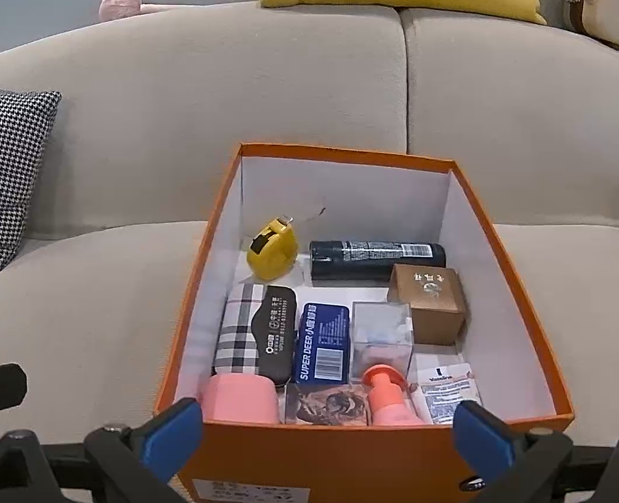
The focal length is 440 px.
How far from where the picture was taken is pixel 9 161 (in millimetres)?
480

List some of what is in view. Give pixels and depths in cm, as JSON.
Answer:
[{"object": "box", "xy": [366, 457], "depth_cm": 20.9}]

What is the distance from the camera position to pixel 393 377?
0.31 meters

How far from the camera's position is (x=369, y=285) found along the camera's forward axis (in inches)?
17.08

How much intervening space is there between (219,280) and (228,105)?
0.28 m

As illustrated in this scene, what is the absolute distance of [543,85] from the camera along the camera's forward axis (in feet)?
1.69

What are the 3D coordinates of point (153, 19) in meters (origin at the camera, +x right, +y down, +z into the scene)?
(-0.218, -0.326, 0.526)

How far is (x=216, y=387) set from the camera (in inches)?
10.78

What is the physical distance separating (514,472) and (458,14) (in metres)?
0.62

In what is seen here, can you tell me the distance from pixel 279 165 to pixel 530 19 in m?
0.46

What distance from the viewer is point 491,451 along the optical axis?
0.10m

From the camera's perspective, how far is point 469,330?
346 millimetres

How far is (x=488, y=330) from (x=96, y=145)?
21.00 inches

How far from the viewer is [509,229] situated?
544mm

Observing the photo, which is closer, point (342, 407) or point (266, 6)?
point (342, 407)

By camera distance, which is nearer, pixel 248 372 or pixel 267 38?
pixel 248 372

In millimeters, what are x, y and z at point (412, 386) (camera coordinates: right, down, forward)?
(79, 103, 321)

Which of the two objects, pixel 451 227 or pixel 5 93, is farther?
pixel 5 93
